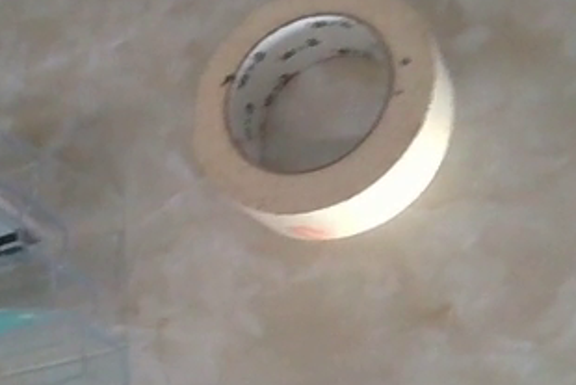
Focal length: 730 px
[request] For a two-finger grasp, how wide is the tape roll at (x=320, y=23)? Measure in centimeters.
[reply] 11.4
